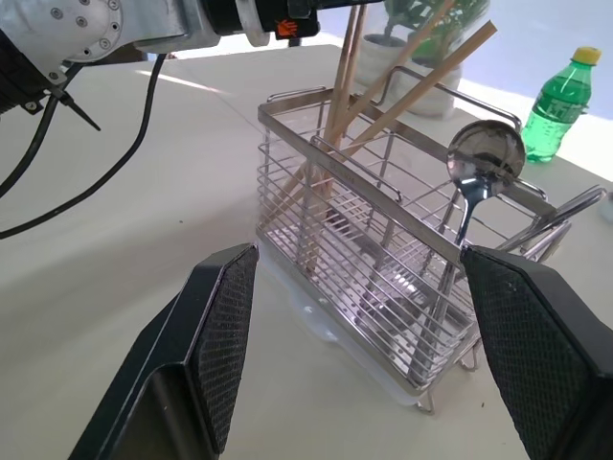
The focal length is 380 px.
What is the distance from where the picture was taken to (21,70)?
0.21 metres

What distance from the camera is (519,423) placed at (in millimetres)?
73

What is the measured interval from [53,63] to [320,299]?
246mm

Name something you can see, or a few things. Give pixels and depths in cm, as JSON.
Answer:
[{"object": "metal spoon", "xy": [479, 167], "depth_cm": 22.1}]

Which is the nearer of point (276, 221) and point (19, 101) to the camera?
point (19, 101)

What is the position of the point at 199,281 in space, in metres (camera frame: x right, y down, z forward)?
(-0.020, 0.010, 0.073)

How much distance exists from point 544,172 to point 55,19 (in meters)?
0.62

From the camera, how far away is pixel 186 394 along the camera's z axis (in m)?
0.06

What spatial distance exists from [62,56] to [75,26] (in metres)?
0.02

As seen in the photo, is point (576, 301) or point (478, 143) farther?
point (478, 143)

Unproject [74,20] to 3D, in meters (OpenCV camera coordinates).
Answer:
(-0.127, -0.117, 0.208)

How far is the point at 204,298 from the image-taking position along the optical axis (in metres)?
0.07

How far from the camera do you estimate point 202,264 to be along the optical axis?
0.259ft

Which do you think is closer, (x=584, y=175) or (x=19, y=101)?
(x=19, y=101)

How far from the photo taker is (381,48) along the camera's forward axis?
2.193 ft

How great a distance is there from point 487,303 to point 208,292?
0.06 m

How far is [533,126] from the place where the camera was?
0.58m

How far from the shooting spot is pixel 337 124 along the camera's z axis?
295 mm
